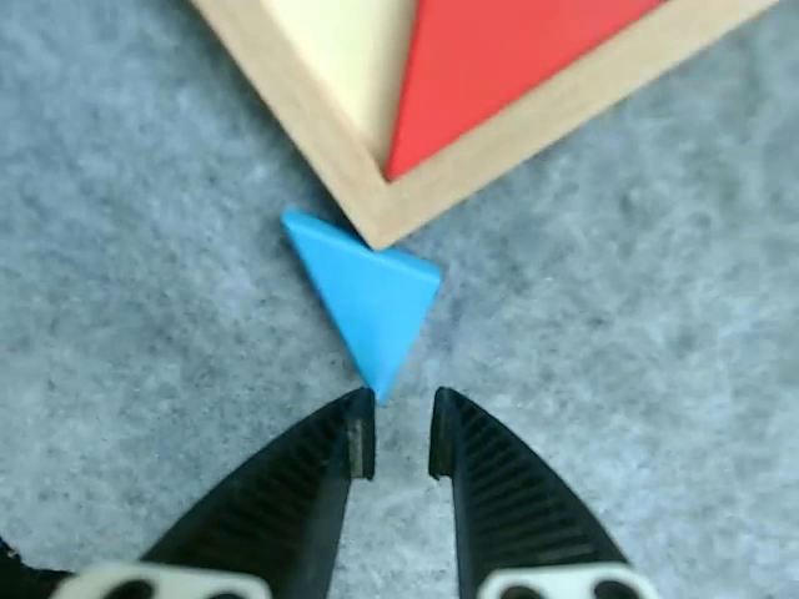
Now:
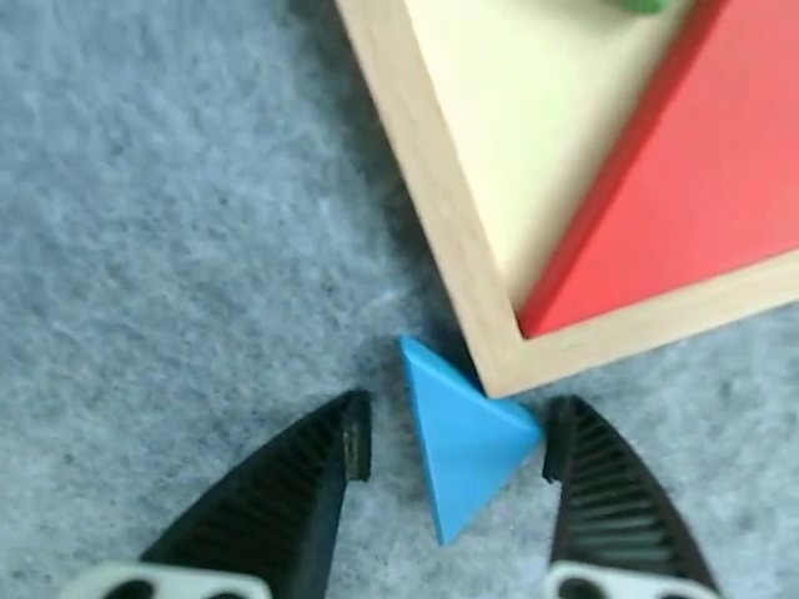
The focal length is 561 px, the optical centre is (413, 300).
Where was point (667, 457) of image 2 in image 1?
[584, 287]
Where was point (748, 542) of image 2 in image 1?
[693, 363]
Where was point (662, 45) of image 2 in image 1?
out of view
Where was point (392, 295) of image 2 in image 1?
[264, 170]
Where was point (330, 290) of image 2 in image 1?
[212, 180]
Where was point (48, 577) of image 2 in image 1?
[67, 496]
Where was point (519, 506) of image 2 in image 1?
[456, 363]
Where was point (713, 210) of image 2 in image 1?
[525, 1]
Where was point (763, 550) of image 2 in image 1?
[718, 371]
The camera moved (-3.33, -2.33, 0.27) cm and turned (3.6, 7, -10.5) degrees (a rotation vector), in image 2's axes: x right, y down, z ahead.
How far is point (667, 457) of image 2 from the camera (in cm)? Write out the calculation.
Match in image 1: (584, 287)
Lens distortion: small
With the camera's turn undone = (584, 287) rotated by (-3.6, -7, 10.5) degrees = (508, 346)
Disparity in x = 508 - 667 = -159 px
Pixels from centre = 508 - 413 = 95 px
Depth = (focal length * move right - pixels from centre * move ahead) / disparity = (561 * (-3.33) - 95 * 0.27) / (-159) = (-1868.13 - 25.65) / (-159) = -1893.78 / (-159) = 11.9 cm
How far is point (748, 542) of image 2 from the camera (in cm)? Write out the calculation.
Match in image 1: (693, 363)
Lens distortion: small
With the camera's turn undone = (693, 363) rotated by (-3.6, -7, 10.5) degrees = (597, 437)
Disparity in x = 597 - 748 = -151 px
Pixels from centre = 597 - 413 = 184 px
Depth = (focal length * move right - pixels from centre * move ahead) / disparity = (561 * (-3.33) - 184 * 0.27) / (-151) = (-1868.13 - 49.68) / (-151) = -1917.81 / (-151) = 12.7 cm
